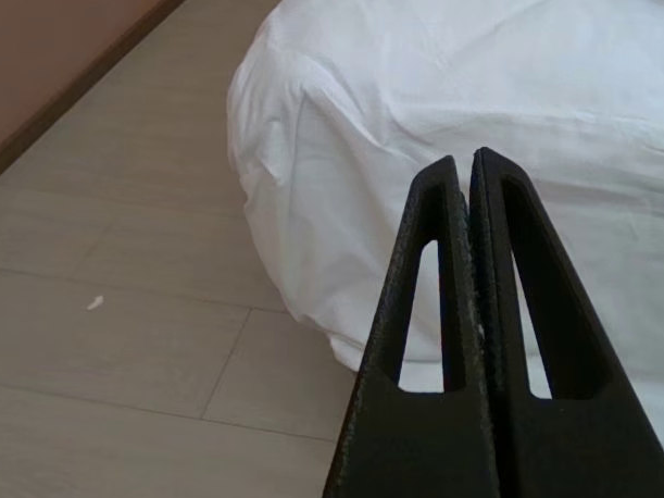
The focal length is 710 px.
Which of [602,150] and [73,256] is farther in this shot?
[73,256]

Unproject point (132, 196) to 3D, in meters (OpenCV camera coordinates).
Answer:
(-0.346, -0.094, 1.281)

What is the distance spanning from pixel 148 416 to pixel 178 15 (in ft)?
4.046

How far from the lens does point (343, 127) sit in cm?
47.2

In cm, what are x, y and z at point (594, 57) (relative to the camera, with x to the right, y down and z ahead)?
(17.6, -12.8, 45.0)

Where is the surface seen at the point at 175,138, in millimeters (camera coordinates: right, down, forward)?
(-302, -218, 1417)

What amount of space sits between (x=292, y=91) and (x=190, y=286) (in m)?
0.674

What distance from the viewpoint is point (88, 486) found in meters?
0.872

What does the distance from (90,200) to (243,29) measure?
28.10 inches

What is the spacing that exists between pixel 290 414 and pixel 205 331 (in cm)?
19.4

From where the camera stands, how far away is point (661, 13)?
474 millimetres

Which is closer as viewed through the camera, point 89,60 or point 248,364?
point 248,364

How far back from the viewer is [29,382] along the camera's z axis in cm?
98.7

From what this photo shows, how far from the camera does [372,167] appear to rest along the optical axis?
1.568 ft

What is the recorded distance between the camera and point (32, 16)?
136.6cm

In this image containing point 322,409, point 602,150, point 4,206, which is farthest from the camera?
point 4,206

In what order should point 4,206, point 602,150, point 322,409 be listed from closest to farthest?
point 602,150, point 322,409, point 4,206

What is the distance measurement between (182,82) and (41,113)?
0.982ft

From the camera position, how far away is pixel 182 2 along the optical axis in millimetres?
1901

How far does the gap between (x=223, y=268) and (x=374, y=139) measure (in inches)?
27.55

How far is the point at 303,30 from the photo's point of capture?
0.507m

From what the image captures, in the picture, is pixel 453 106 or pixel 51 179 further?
pixel 51 179

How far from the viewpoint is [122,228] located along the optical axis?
121.5 cm
